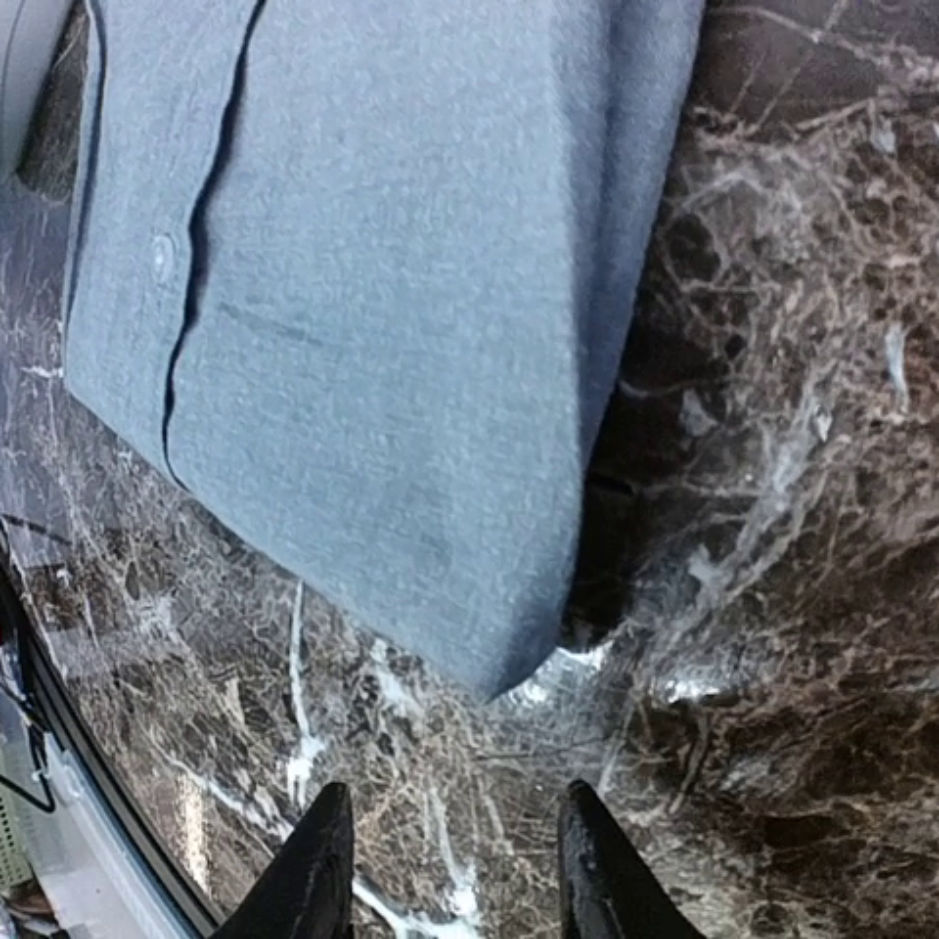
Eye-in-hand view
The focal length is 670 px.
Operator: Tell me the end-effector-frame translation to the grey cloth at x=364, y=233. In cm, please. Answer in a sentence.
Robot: Your fingertips get to the grey cloth at x=364, y=233 if you move the hand 1.7 centimetres left, 7.6 centimetres up and 6.4 centimetres forward.
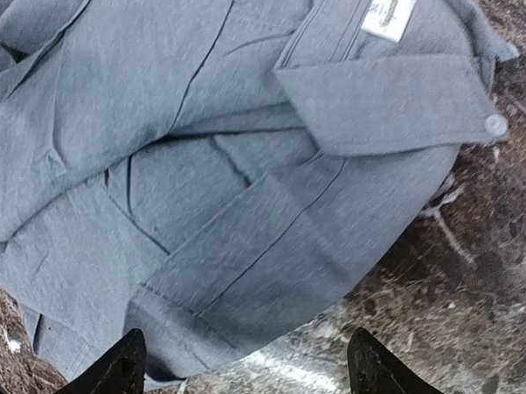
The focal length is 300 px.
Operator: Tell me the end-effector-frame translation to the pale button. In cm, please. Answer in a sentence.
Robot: Your fingertips get to the pale button if you move the hand 12.0 centimetres right, 7.2 centimetres up and 4.9 centimetres forward.
